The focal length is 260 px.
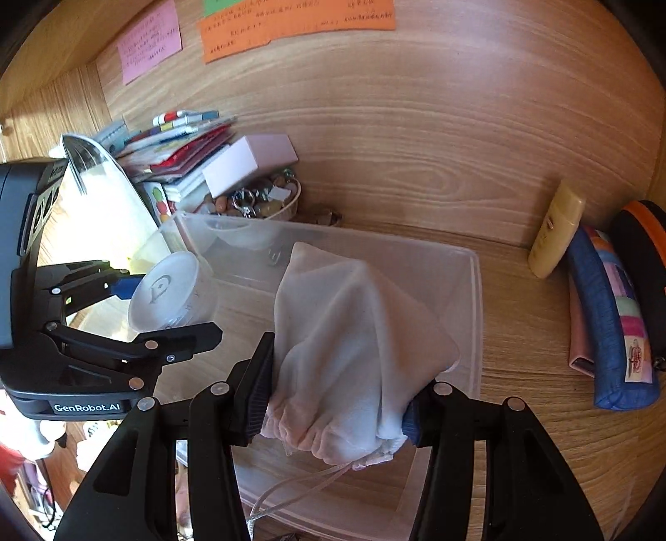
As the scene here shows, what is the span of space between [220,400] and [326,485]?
4.31 inches

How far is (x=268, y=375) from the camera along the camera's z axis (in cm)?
9.1

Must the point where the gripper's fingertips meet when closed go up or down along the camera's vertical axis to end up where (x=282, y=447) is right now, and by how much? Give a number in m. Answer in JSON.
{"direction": "down", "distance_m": 0.077}

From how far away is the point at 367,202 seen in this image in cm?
27.6

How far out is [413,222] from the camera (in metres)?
0.274

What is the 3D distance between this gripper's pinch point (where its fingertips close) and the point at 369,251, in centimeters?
6.9

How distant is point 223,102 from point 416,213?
0.846 feet

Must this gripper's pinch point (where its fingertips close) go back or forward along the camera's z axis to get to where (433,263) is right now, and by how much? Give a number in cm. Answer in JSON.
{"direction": "forward", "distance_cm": 2.4}

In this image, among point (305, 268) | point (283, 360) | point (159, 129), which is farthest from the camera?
point (159, 129)

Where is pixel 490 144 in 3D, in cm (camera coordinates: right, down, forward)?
(14.9, -12.2, 18.0)

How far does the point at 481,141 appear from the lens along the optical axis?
182mm

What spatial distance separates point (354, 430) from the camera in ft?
0.255

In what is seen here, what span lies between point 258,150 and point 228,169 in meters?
0.035

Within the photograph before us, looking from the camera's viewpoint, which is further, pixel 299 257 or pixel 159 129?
pixel 159 129

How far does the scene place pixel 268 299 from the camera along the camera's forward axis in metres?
0.226

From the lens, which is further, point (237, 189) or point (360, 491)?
point (237, 189)

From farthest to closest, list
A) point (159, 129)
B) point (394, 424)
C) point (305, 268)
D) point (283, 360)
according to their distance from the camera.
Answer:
point (159, 129) > point (305, 268) > point (283, 360) > point (394, 424)

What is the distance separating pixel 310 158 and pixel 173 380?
0.850 ft

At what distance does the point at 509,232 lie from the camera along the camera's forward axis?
23.4 centimetres

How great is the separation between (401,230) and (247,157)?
17.8 cm

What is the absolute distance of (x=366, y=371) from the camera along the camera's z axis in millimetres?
84

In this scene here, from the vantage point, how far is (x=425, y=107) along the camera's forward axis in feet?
0.592

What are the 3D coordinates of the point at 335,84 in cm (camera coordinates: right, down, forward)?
(0.6, -17.9, 19.0)

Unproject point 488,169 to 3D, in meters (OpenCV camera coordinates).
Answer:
(0.154, -0.104, 0.198)

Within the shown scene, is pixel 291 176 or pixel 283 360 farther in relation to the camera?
pixel 291 176

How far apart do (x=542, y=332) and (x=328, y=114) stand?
28.7 centimetres

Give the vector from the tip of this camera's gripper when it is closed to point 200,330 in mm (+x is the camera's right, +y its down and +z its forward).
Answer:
(-73, -7, 0)
